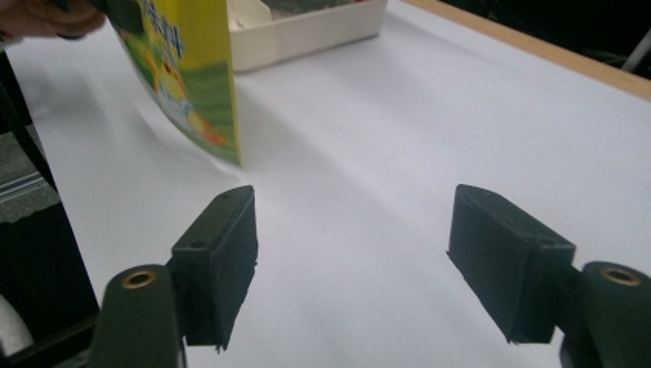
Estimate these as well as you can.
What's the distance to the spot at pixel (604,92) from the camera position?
I'd say 35cm.
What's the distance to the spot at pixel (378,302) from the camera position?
I'd say 20cm.
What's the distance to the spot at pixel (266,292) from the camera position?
I'd say 20cm.
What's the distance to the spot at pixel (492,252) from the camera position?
I'd say 8cm.
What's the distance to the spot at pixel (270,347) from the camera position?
I'd say 18cm.
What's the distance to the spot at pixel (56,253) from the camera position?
I'd say 32cm.
